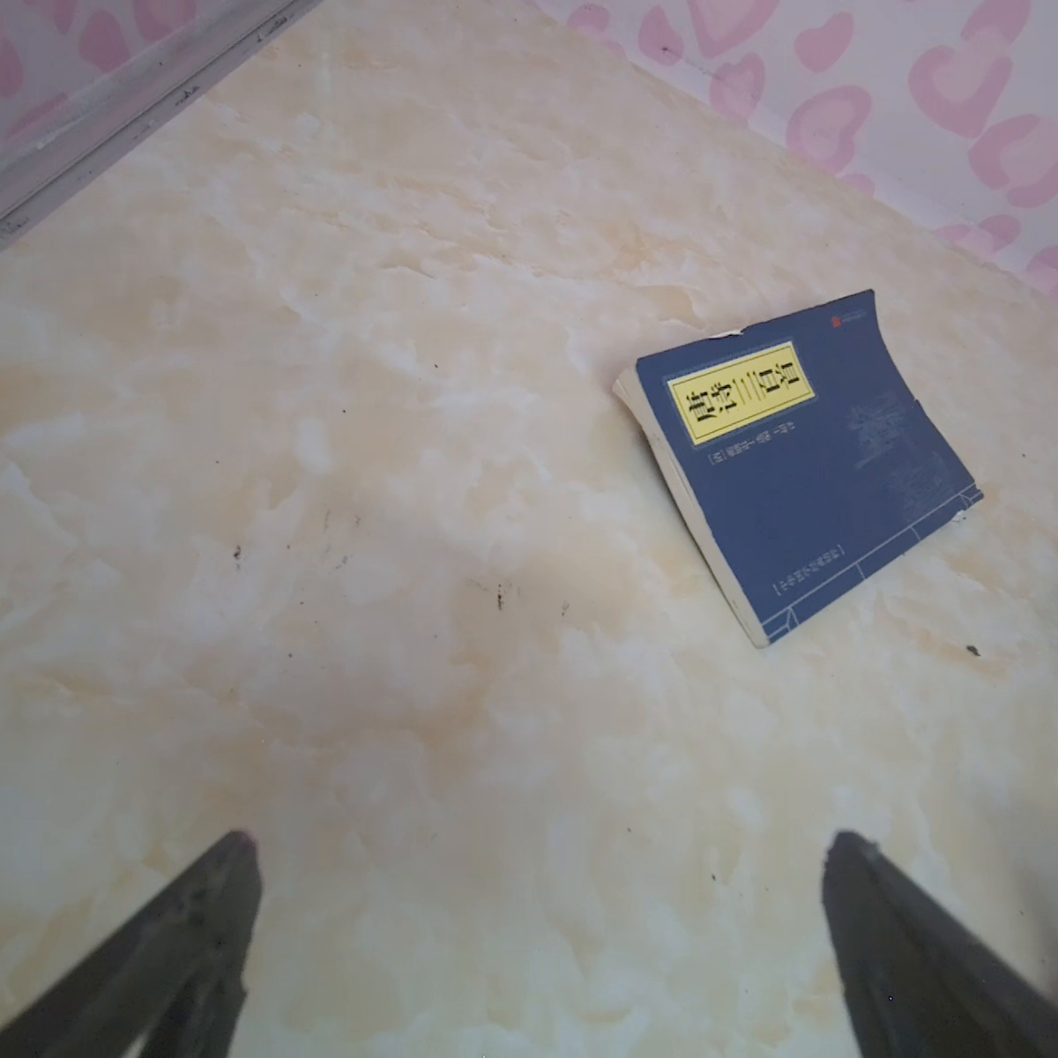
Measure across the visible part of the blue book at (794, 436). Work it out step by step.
Actual size ≈ 12.7 cm
Edge pixels: (738, 331), (869, 574)
Size in the image = √((869 - 738)² + (574 - 331)²) = 276 px
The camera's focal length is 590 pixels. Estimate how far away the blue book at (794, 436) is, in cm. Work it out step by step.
Depth = focal length · actual size / size in the image = 590 · 12.7 / 276 = 27.1 cm
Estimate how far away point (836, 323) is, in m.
0.329
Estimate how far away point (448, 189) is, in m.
0.325
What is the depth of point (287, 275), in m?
0.268
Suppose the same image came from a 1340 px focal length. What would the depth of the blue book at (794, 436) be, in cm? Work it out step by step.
Depth = focal length · actual size / size in the image = 1340 · 12.7 / 276 = 61.7 cm
